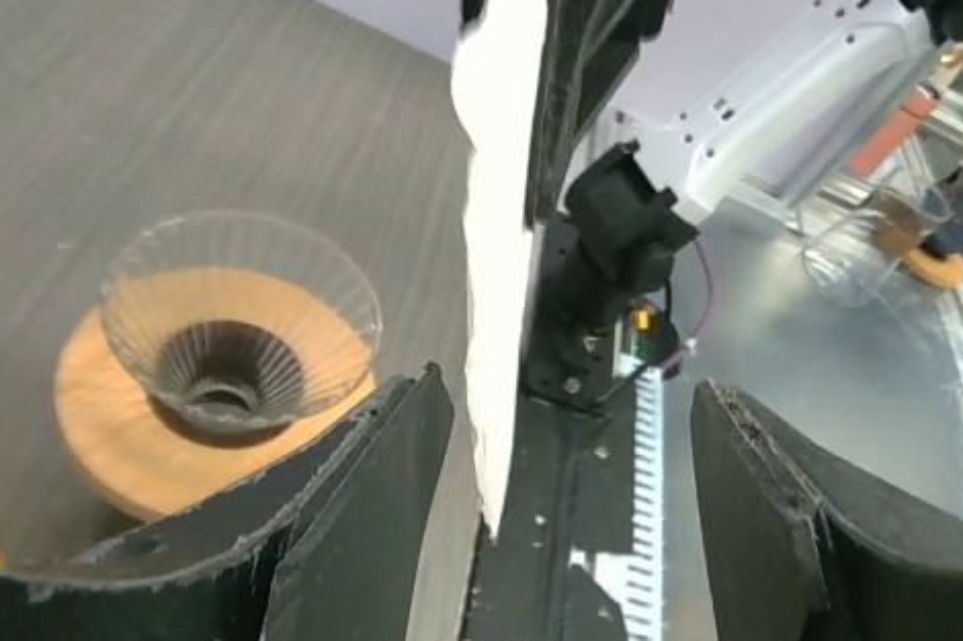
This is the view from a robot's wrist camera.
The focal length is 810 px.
[request] To switch this shot from landscape to portrait, suppose you rotate it a quarter turn to the right, clockwise. Would the filter seen at (494, 187) then sit below or above the dripper seen at (240, 312)?
[reply] below
[request] If the arm drove the camera straight at either of the dripper seen at (240, 312) or the filter seen at (494, 187) at the same speed, which would leave less time to stop before impact?
[reply] the filter
[request] A bar sliding in from the right side of the image would reach which one last, the dripper seen at (240, 312) or the filter seen at (494, 187)?
[reply] the dripper
